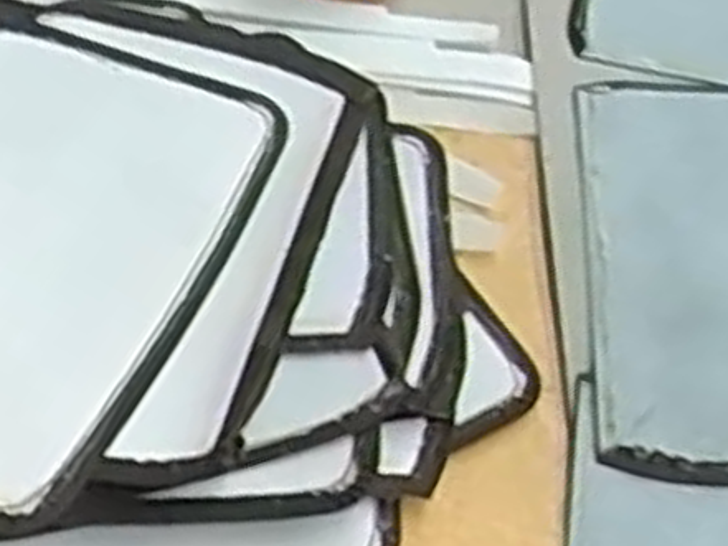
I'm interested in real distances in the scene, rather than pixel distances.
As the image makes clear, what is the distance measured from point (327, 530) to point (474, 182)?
0.188 m

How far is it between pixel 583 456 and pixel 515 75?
0.204m

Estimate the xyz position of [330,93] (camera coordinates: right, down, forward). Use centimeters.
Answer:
(-1.4, -7.5, 54.6)

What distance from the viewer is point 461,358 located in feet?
1.562

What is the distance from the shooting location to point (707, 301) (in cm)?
50.4

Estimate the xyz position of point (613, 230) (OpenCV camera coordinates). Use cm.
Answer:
(10.4, -1.8, 53.8)

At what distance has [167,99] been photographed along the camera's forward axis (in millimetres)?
539

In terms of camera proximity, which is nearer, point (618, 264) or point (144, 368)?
point (144, 368)

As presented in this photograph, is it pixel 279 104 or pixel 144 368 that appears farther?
pixel 279 104

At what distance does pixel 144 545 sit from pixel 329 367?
91 millimetres

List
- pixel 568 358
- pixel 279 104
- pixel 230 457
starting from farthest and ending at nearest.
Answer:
1. pixel 279 104
2. pixel 568 358
3. pixel 230 457

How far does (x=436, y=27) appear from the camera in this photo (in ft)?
2.029

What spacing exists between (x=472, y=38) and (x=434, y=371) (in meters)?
0.203

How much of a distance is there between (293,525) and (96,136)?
185 mm

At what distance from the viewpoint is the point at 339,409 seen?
0.455m

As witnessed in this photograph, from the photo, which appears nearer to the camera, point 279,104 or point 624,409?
point 624,409

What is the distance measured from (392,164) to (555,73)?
0.118 meters

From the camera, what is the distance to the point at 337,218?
505 millimetres

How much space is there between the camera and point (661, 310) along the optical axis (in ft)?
1.648

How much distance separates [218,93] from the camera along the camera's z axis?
0.544m

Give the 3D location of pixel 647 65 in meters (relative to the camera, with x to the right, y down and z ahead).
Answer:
(0.133, -0.097, 0.603)

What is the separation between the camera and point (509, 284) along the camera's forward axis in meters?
0.527

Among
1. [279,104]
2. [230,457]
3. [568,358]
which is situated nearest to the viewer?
[230,457]
